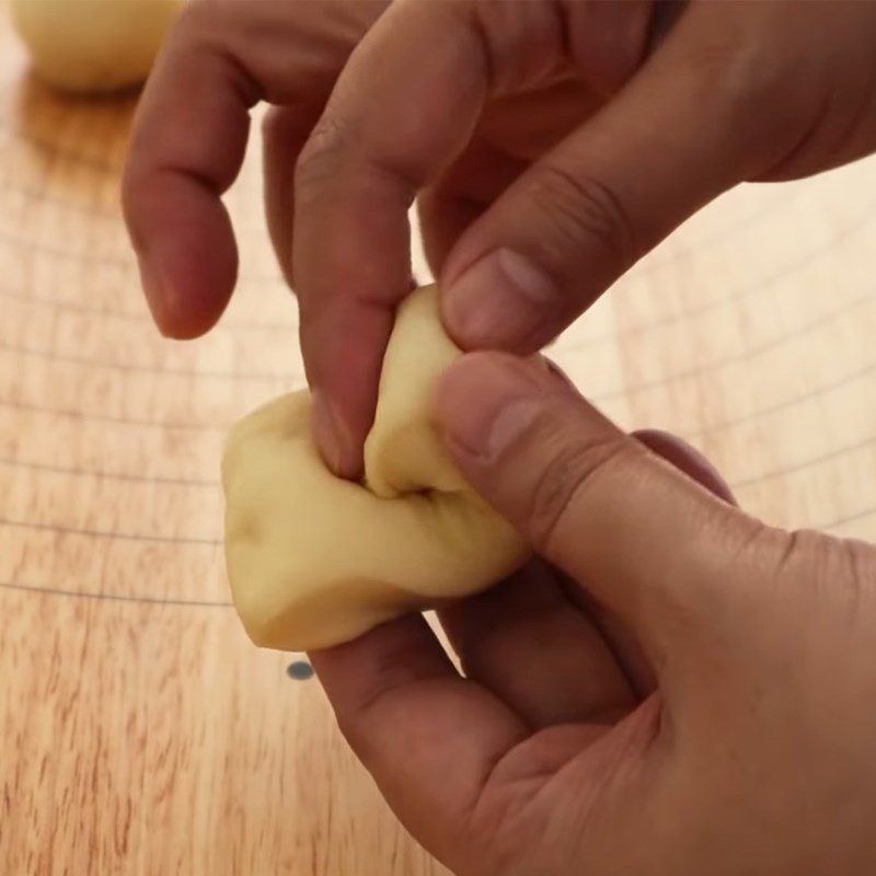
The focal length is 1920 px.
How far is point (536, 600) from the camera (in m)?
0.315
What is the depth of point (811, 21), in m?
0.288
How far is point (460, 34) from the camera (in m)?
0.293
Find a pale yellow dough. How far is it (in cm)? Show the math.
Position in the image: (350, 527)
Edges: (258, 642), (459, 353)
Apparent size = √((459 − 258)² + (642 − 353)²) = 352 px
Physical size ≈ 5.3 cm
Depth = focal length × physical size / apparent size = 1920 × 5.3 / 352 = 28.9 cm
